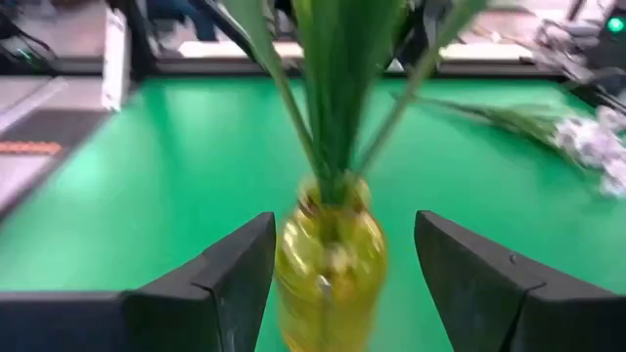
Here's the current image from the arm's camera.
pointing at the vase at (331,259): required horizontal and vertical move
Left: 0.3 cm, down: 2.7 cm
How much farther forward along the gripper's axis is the vase at (331,259) than the fingertips?
2.1 cm
